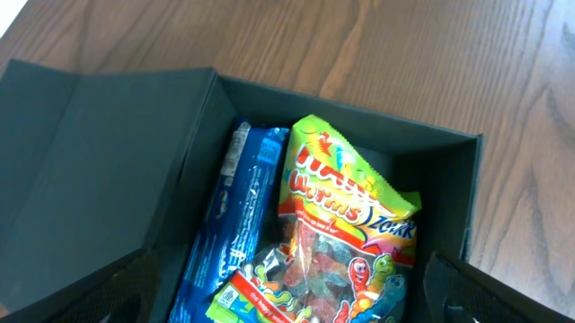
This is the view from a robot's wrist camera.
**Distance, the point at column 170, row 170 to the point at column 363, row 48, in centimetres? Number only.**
21.7

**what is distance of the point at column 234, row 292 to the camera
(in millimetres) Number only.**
201

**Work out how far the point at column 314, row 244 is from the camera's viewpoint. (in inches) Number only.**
7.9

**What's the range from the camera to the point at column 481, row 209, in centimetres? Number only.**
25.0

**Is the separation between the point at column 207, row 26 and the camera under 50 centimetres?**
yes

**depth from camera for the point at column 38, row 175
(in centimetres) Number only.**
25.5

